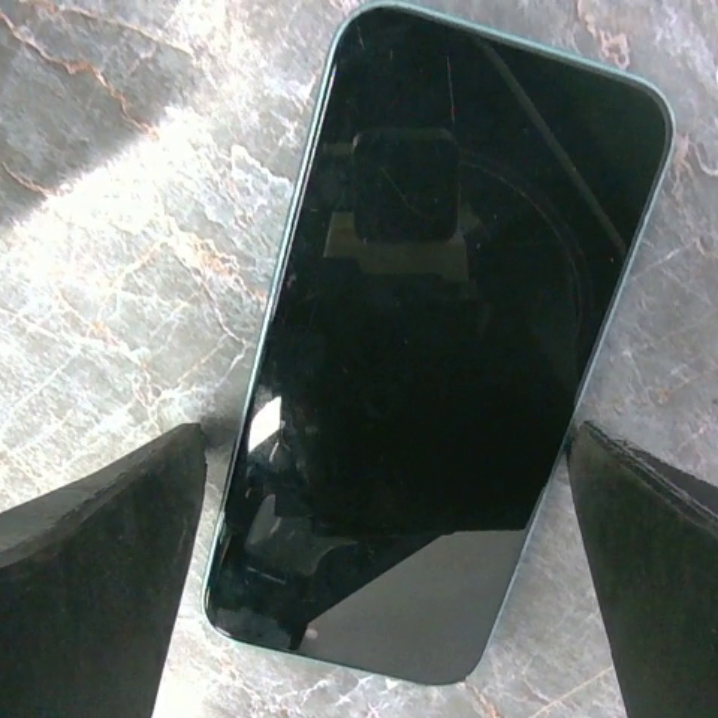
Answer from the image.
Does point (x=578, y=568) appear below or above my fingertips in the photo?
below
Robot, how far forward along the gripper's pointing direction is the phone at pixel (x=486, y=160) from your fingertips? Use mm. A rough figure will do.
33 mm
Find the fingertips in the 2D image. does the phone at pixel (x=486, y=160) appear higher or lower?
higher
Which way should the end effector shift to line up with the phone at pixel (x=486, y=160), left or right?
right
